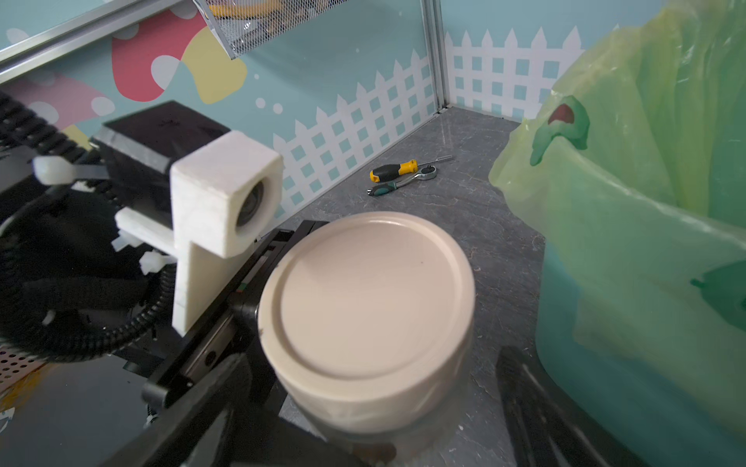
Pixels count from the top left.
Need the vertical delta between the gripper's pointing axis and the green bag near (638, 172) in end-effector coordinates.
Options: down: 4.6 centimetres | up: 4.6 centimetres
up: 4.6 centimetres
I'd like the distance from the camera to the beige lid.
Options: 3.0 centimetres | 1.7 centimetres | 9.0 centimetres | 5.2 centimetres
9.0 centimetres
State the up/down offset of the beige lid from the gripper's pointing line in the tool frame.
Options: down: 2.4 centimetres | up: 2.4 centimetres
up: 2.4 centimetres
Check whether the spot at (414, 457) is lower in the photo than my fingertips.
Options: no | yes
yes
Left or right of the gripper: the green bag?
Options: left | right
right
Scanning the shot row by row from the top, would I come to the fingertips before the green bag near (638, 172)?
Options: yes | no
no
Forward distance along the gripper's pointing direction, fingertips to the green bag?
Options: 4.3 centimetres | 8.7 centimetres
8.7 centimetres
